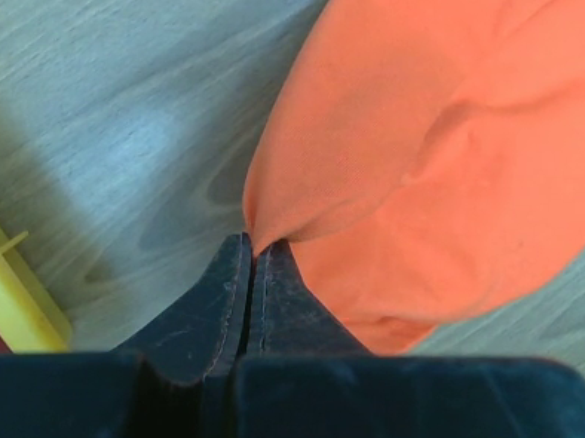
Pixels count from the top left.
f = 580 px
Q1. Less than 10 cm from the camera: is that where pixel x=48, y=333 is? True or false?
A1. false

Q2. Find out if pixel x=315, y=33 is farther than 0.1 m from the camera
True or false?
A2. true

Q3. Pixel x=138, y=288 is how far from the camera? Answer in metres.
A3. I'd say 0.252 m.

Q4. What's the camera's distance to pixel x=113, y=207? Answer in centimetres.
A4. Roughly 24.5 cm from the viewpoint.

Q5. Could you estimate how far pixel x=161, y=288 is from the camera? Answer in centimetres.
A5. I'd estimate 25.4 cm.

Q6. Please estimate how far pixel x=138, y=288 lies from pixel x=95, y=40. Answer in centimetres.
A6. Straight line: 10.6 cm.

